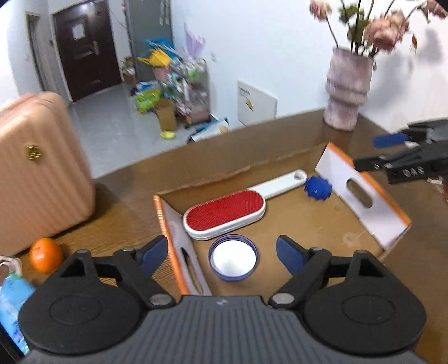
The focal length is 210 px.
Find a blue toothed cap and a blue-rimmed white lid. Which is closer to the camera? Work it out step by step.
Blue toothed cap: at (318, 188), depth ≈ 34.7 cm
Blue-rimmed white lid: at (233, 260), depth ≈ 27.4 cm
Comparison: 27.4 < 34.7
Closer to the camera: blue-rimmed white lid
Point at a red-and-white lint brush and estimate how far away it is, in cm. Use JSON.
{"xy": [227, 214], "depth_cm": 30.2}
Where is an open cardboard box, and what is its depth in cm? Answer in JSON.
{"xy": [322, 221], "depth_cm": 31.6}
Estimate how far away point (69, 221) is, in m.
0.297
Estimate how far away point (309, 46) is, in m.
0.717
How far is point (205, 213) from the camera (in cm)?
30.4
